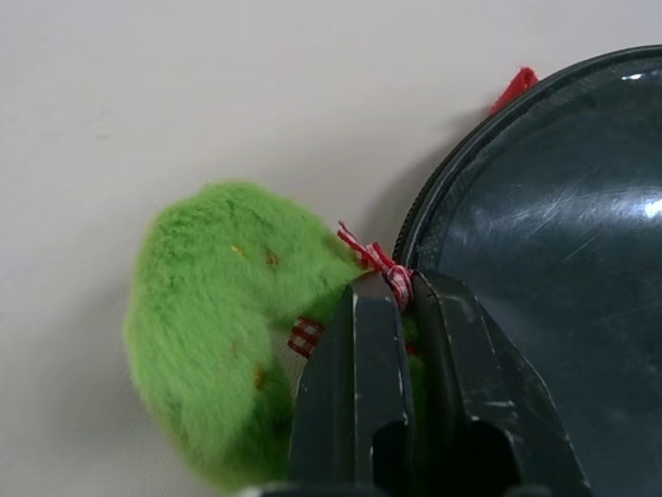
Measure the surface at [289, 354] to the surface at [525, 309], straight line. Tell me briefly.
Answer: Around 2.1 inches, point to point.
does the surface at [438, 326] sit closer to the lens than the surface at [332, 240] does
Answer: Yep
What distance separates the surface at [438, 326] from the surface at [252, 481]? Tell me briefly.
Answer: Somewhere around 1.7 inches.
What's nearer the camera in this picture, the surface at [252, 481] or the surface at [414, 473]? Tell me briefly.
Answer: The surface at [414, 473], it seems.
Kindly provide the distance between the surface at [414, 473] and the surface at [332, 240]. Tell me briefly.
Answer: Straight line: 2.2 inches.
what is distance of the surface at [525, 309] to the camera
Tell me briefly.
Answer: Close to 4.3 inches.
